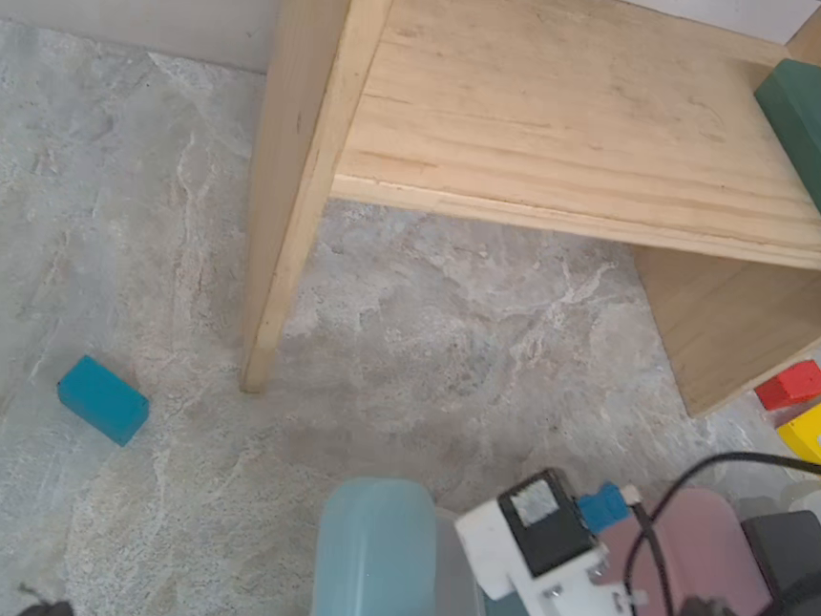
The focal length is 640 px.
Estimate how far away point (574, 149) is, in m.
0.337
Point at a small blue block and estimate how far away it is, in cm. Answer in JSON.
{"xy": [90, 390], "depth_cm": 39.2}
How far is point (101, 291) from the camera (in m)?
0.444
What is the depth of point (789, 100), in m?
0.398
